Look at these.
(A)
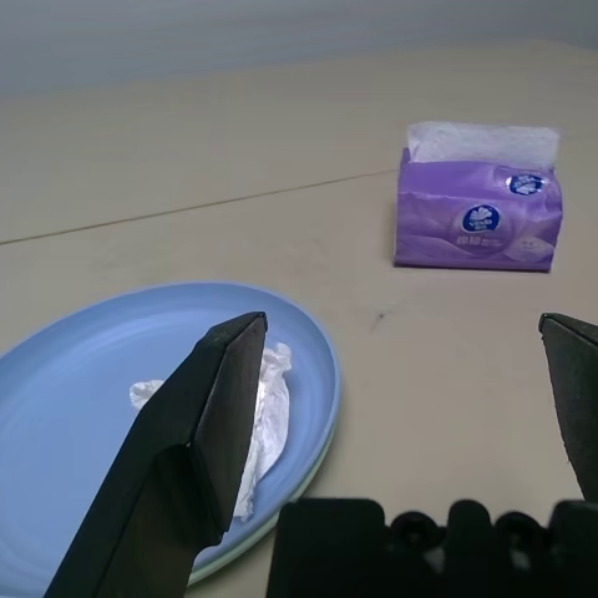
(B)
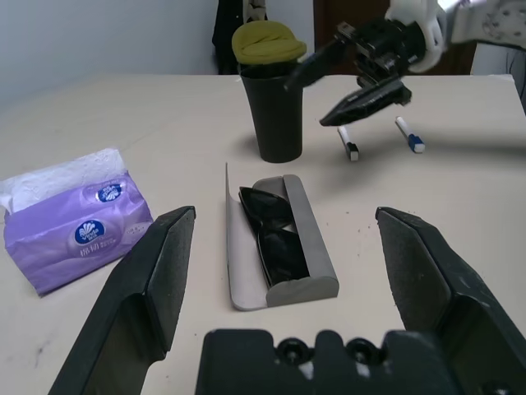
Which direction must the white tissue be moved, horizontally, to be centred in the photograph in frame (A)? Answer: left
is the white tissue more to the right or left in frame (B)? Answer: left
